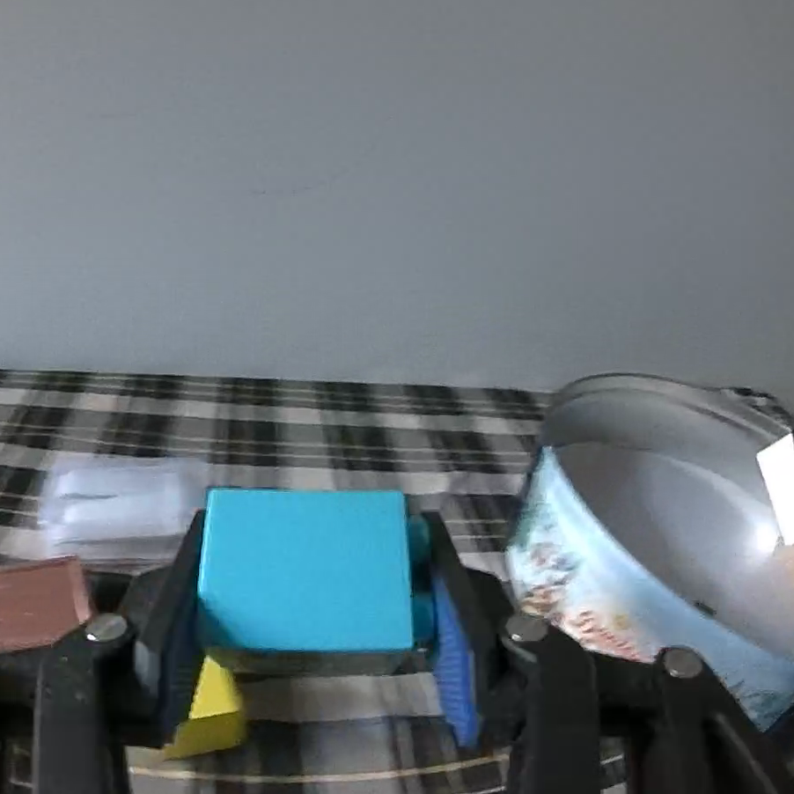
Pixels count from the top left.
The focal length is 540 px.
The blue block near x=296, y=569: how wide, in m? The blue block near x=296, y=569: about 0.040 metres.
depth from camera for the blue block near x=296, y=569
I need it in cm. 9.7 centimetres, roughly.
